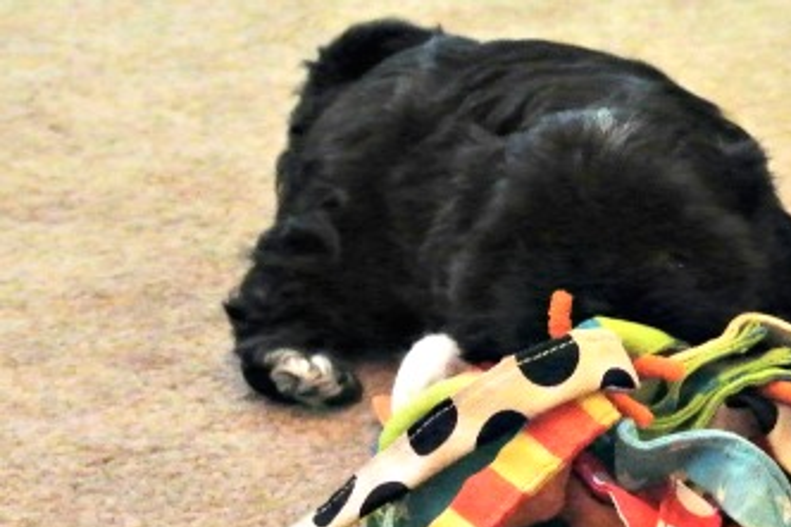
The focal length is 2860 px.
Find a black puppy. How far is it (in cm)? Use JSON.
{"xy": [508, 213], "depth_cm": 95.6}
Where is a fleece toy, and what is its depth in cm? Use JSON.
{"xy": [634, 518], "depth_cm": 87.5}
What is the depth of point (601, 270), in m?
0.924
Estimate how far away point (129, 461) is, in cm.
100.2
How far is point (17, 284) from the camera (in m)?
1.179
